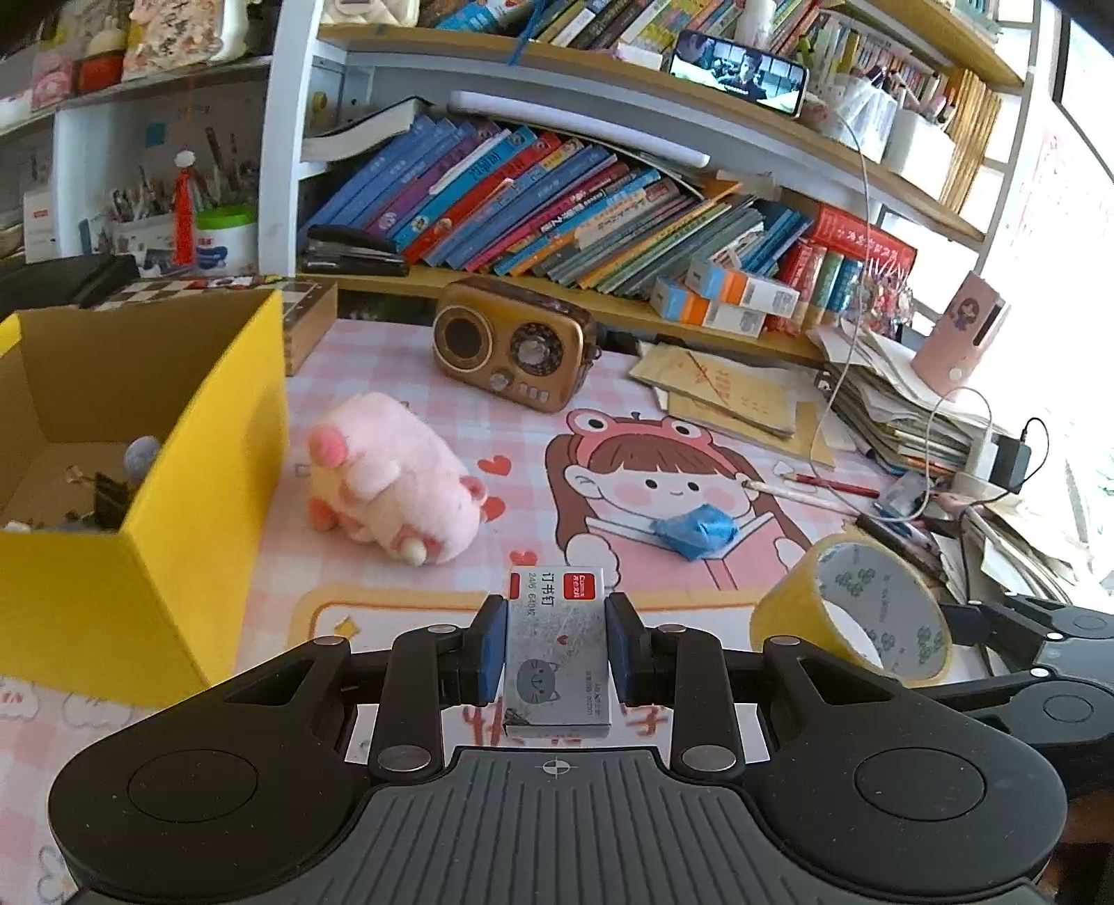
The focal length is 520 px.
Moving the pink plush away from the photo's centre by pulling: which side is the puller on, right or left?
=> left
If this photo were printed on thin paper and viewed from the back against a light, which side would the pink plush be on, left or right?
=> right
